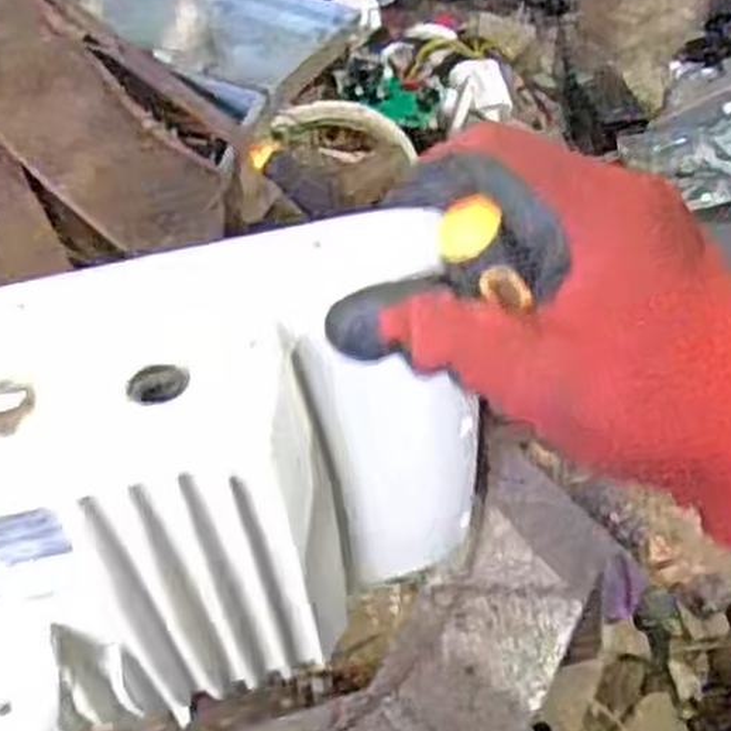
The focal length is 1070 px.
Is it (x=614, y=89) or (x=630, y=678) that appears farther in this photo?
(x=614, y=89)

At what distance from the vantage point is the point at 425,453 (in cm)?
46.1

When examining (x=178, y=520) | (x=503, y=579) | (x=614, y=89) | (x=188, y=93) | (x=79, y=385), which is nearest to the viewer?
(x=79, y=385)

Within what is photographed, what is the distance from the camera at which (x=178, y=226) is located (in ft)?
1.711

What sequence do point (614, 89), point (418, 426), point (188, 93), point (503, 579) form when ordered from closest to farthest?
point (418, 426) < point (503, 579) < point (188, 93) < point (614, 89)

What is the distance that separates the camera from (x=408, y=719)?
18.94 inches

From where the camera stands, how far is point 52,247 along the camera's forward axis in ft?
1.710

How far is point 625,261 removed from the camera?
11.77 inches

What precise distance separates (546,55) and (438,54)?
0.162 meters

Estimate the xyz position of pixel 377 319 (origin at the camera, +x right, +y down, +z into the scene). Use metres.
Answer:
(0.004, -0.014, 0.318)

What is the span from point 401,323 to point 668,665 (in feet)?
2.030

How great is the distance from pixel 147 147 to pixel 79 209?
4.4 centimetres

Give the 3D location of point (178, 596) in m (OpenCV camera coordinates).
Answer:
(-0.060, 0.075, 0.358)

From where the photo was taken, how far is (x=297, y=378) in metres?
0.342

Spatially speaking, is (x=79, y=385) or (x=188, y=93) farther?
(x=188, y=93)

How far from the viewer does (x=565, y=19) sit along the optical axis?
45.77 inches

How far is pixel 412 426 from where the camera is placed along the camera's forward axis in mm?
457

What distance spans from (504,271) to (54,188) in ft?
0.976

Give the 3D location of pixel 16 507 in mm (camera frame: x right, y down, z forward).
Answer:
(-100, 40, 321)

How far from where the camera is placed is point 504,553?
0.515m

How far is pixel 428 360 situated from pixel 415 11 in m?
0.962

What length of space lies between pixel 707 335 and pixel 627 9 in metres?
0.957

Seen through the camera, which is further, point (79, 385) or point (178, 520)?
point (178, 520)
